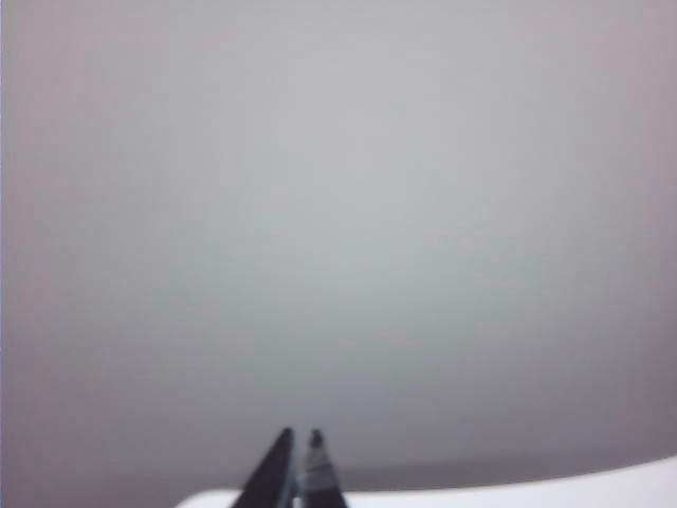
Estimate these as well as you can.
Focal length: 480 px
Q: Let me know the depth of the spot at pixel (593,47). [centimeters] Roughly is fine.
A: The spot at pixel (593,47) sits about 79 centimeters away.
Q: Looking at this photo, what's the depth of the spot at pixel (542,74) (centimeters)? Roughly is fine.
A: Depth: 79 centimeters.
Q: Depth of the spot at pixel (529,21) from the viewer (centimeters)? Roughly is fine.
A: About 76 centimeters.
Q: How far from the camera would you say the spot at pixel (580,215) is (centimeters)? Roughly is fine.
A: I'd say 87 centimeters.
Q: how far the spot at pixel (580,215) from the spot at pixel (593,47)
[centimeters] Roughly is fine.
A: About 28 centimeters, straight-line.
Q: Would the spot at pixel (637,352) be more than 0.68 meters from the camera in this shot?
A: Yes
